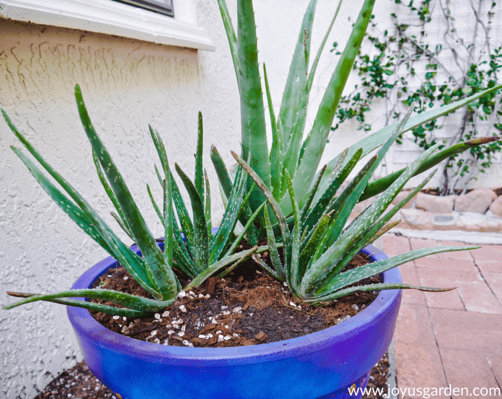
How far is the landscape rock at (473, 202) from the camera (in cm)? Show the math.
Edges: (455, 198), (492, 201)
True size ≈ 26.5 cm
Size in the image = √((492 - 455)² + (201 - 198)²) = 37 px
Focal length ≈ 350 px
Depth = focal length × true size / size in the image = 350 × 26.5 / 37 = 250.7 cm
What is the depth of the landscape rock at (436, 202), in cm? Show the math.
Edges: (415, 201), (453, 204)
True size ≈ 27.8 cm
Size in the image = √((453 - 415)² + (204 - 201)²) = 38 px
Depth = focal length × true size / size in the image = 350 × 27.8 / 38 = 256.1 cm
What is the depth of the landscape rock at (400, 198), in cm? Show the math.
Edges: (394, 198), (412, 206)
True size ≈ 15.2 cm
Size in the image = √((412 - 394)² + (206 - 198)²) = 20 px
Depth = focal length × true size / size in the image = 350 × 15.2 / 20 = 266.0 cm
